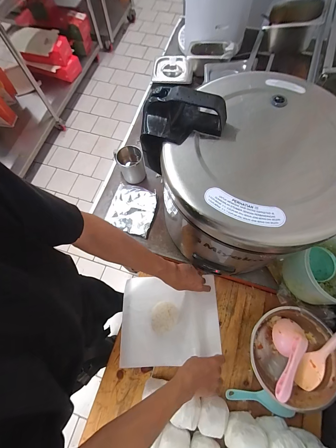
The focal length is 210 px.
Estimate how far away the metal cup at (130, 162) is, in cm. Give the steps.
Endpoints: (123, 146), (140, 183)
True size ≈ 13.7 cm
Size in the image = √((140 − 123)² + (183 − 146)²) = 41 px
Depth = focal length × true size / size in the image = 210 × 13.7 / 41 = 70.2 cm
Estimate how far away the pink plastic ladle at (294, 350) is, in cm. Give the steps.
Endpoints: (282, 318), (286, 402)
True size ≈ 21.8 cm
Size in the image = √((286 − 282)² + (402 − 318)²) = 84 px
Depth = focal length × true size / size in the image = 210 × 21.8 / 84 = 54.5 cm
